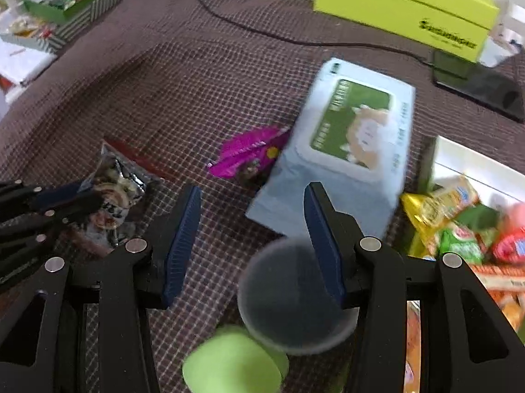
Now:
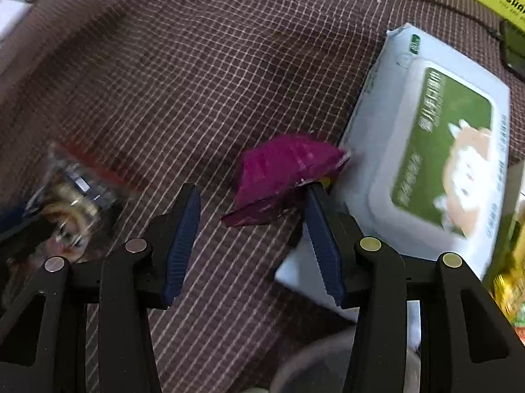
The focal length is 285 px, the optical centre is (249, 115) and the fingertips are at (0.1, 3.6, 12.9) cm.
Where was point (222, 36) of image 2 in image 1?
[211, 80]
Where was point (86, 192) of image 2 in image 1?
[129, 176]
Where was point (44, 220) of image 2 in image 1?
[94, 195]
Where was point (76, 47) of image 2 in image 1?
[103, 86]
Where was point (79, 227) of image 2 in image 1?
[122, 202]
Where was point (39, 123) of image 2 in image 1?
[72, 139]
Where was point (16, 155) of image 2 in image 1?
[50, 161]
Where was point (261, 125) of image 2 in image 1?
[238, 133]
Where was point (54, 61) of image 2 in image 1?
[86, 95]
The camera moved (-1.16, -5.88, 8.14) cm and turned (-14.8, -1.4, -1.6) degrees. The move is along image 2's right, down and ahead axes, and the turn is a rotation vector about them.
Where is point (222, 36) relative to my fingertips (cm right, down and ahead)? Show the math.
Match in image 1: (211, 80)
Lens distortion: small
With the camera's turn undone = (211, 80) rotated by (14.8, 1.4, 1.6) degrees = (218, 0)
Shift in y = 0 - 36 = -36 px
Pixels from centre = 0 - 115 = -115 px
Depth = (focal length · move down - pixels from centre · move ahead) / shift = (285 · (-5.88) - (-115) · 8.14) / (-36) = (-1675.8 - (-936.1)) / (-36) = -739.7 / (-36) = 20.5 cm
Right of the camera ≈ -2.0 cm
Down from the camera ≈ -5.9 cm
From the fingertips = (right, down, depth) - fingertips = (-2.0, -5.9, 20.5) - (0.1, 3.6, 12.9) = (-2.1, -9.5, 7.6) cm
Between the fingers? no
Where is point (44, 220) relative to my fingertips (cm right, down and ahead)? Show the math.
Match in image 1: (94, 195)
Lens distortion: too large to triangulate
Depth ≈ 12.5 cm
Right of the camera ≈ -11.9 cm
Down from the camera ≈ 6.1 cm
From the fingertips = (right, down, depth) - fingertips = (-11.9, 6.1, 12.5) - (0.1, 3.6, 12.9) = (-12.0, 2.5, -0.4) cm
Between the fingers? no
